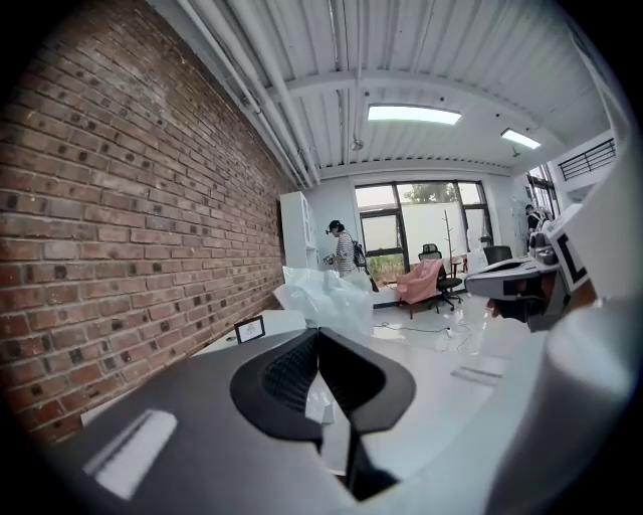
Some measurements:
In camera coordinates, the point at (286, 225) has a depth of 1.7 m.
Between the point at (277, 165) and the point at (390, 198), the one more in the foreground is the point at (277, 165).
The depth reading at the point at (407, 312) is 2.3 m.
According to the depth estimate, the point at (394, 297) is 2.8 m from the camera.
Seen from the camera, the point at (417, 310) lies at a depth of 2.3 m.
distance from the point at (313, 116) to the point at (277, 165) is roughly 0.8 m
